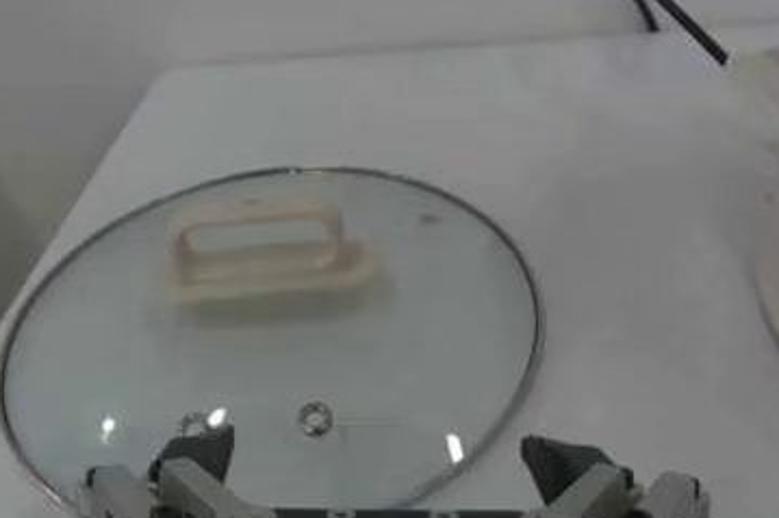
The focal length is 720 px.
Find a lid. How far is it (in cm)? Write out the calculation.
Pixel: (302, 304)
Edges: (9, 338), (539, 338)
Apparent span = 539 − 9 = 530 px
True span ≈ 27.4 cm
Depth = focal length × true span ÷ apparent span = 720 × 27.4 ÷ 530 = 37.2 cm
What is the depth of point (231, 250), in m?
0.36
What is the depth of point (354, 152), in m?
0.51
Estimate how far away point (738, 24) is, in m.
0.63
